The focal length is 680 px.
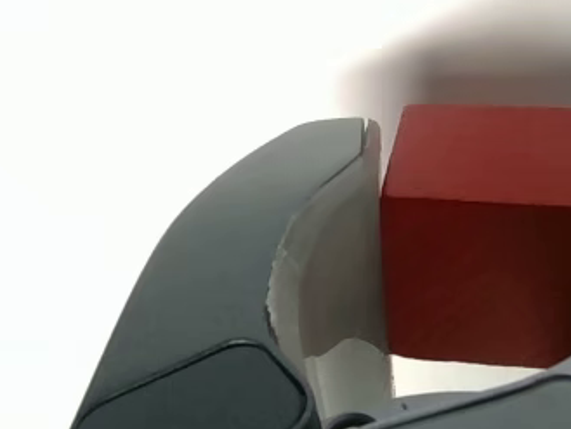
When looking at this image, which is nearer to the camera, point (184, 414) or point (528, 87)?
point (184, 414)

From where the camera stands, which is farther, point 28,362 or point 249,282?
point 28,362

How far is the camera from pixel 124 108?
0.204 m

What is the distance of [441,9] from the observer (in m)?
0.162

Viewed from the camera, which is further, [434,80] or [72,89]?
[72,89]

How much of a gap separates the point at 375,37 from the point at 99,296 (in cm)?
14.0

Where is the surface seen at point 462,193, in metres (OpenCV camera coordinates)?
(0.030, -0.003, 0.111)

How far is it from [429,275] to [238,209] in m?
0.040

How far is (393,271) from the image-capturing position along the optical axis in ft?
0.395

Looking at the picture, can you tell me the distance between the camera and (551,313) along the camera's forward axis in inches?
4.50

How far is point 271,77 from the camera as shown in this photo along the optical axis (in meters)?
0.185

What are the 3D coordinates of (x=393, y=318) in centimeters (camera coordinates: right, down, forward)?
(2.0, 1.9, 12.5)

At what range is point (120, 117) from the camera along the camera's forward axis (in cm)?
20.6

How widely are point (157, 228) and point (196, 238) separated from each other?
0.447ft

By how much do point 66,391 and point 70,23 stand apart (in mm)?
159

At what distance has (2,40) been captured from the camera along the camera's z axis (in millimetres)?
202

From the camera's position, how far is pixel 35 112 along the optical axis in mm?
213

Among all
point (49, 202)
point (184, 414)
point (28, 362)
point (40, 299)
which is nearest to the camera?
point (184, 414)

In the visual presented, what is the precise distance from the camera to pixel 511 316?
117 millimetres

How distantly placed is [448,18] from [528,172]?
0.210 ft

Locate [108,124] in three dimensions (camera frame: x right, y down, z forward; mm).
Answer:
(-52, -27, 209)

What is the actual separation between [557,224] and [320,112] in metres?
0.093

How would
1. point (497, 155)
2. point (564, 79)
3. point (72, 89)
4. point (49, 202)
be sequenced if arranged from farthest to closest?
1. point (49, 202)
2. point (72, 89)
3. point (564, 79)
4. point (497, 155)
